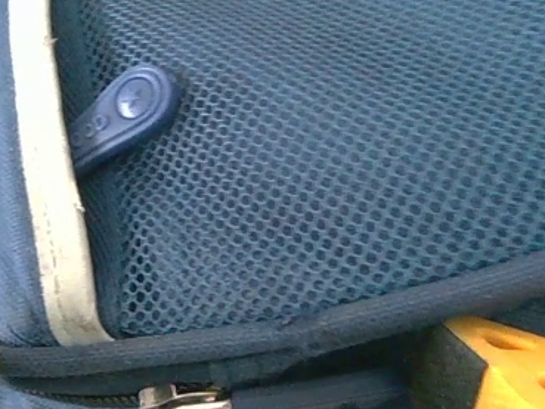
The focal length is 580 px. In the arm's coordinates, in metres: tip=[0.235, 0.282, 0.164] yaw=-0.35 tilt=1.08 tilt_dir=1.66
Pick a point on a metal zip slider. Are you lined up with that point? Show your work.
Metal zip slider: pixel (185, 406)
Spot straight below the gripper: (200, 339)
Gap right in the image ≈ -0.003 m
Gap up in the image ≈ -0.010 m
Image right, in the arm's axes = (cos(yaw), sin(yaw)) = (cos(-0.35), sin(-0.35)) = (0.939, -0.343)
Image up, in the arm's axes = (-sin(yaw), cos(yaw)) = (0.343, 0.939)
Move = gap right × image right + gap up × image up = -0.003 × (0.939, -0.343) + (-0.010) × (0.343, 0.939) = (-0.006, -0.008) m
New position = tip + move = (0.235, 0.282) + (-0.006, -0.008) = (0.229, 0.274) m
Length of the move = √((-0.006)² + (-0.008)²) = 0.010 m
Lined up (within 0.02 m)? 0.010 < 0.02, so yes
